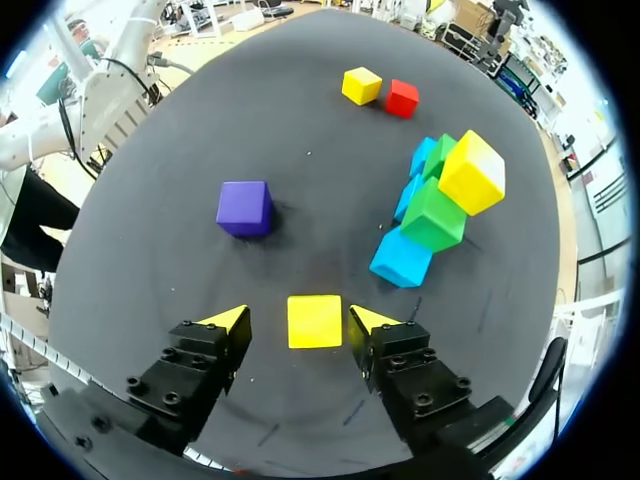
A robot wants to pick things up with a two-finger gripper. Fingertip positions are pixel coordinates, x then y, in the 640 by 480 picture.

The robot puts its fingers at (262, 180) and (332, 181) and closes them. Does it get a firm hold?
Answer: No

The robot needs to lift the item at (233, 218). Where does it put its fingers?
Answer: [[216, 214], [285, 214]]

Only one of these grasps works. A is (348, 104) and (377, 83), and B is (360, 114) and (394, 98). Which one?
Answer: A

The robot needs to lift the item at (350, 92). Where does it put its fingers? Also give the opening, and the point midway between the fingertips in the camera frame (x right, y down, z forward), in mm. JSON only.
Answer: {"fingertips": [[332, 83], [378, 105]], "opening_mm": 59, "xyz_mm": [53, -152, 189]}

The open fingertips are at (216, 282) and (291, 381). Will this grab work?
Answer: No

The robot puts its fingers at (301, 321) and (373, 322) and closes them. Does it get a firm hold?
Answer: No

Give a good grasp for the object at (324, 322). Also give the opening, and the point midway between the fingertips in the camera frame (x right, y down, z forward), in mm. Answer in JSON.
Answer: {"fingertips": [[274, 317], [351, 315]], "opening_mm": 50, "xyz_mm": [4, 55, 130]}

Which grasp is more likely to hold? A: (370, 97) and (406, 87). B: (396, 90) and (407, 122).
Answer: B

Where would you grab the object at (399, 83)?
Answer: [[384, 115], [420, 102]]

